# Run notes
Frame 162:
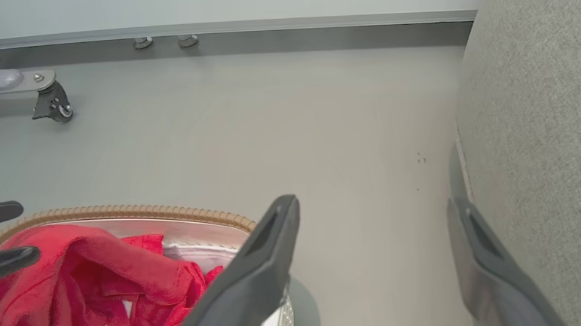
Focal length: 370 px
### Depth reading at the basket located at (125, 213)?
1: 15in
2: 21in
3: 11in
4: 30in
1: 15in

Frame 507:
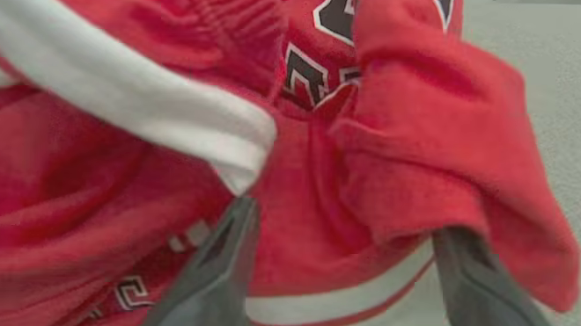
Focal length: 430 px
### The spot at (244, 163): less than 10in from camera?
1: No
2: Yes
2: Yes

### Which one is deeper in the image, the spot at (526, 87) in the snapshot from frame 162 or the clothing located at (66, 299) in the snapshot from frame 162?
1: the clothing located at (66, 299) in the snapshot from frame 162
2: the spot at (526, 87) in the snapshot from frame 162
1: the clothing located at (66, 299) in the snapshot from frame 162

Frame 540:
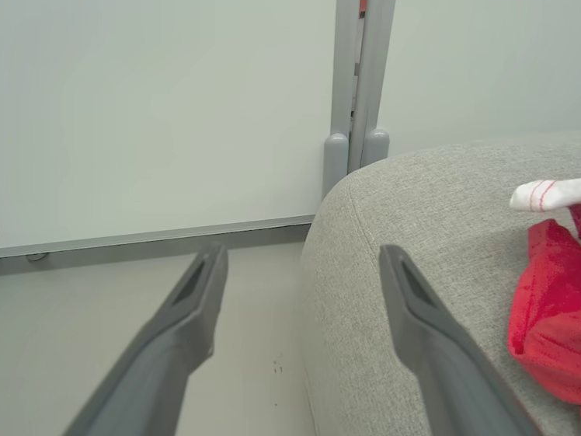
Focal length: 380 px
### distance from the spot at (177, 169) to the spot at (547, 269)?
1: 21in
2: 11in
1: 21in

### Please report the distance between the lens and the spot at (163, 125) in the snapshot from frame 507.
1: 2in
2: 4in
2: 4in

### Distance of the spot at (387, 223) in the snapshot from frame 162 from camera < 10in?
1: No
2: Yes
1: No

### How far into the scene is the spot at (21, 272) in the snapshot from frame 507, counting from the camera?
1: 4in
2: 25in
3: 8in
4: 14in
1: 4in

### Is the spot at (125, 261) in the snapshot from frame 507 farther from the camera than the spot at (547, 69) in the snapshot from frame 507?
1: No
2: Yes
1: No

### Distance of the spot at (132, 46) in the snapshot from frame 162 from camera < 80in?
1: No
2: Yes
2: Yes

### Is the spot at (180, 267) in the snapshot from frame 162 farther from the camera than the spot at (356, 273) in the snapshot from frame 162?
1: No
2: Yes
1: No

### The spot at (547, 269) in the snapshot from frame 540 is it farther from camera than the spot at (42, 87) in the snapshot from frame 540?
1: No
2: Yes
1: No

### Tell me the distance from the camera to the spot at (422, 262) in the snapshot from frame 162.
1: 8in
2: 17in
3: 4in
2: 17in

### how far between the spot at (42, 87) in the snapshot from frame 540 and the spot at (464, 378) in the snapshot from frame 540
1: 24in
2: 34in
1: 24in

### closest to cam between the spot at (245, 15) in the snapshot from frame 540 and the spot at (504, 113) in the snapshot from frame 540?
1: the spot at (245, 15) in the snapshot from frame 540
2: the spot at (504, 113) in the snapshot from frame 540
1: the spot at (245, 15) in the snapshot from frame 540

